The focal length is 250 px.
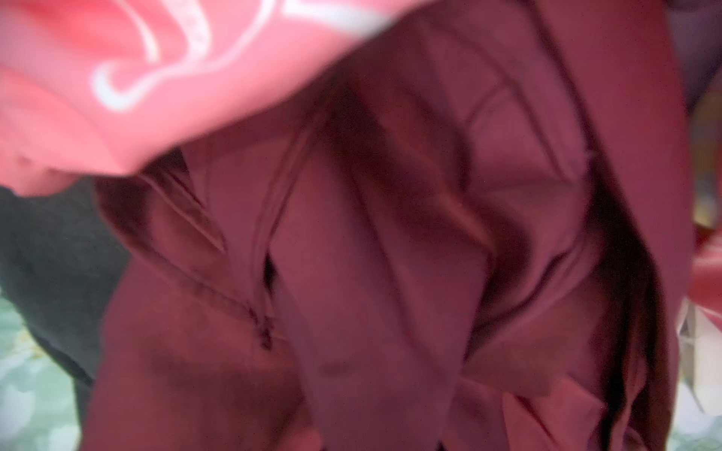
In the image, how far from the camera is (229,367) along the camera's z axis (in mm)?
87

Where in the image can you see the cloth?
(371, 254)

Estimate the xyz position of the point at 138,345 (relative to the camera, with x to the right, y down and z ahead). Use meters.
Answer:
(-0.079, 0.039, 0.083)

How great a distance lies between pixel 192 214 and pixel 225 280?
24 mm

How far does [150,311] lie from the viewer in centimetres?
8.7

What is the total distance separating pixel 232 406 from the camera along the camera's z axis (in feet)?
0.28

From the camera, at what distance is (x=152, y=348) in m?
0.08

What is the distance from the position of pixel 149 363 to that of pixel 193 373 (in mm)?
14

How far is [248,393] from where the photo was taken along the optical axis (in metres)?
0.09

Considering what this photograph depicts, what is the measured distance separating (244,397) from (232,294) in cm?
3.3

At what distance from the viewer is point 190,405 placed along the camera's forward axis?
0.08 metres

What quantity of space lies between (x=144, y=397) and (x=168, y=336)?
1.6 centimetres

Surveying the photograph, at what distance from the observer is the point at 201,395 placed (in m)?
0.08

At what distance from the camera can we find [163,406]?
0.08 m

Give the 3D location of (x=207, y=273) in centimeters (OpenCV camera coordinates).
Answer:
(-5.9, 1.8, 8.8)
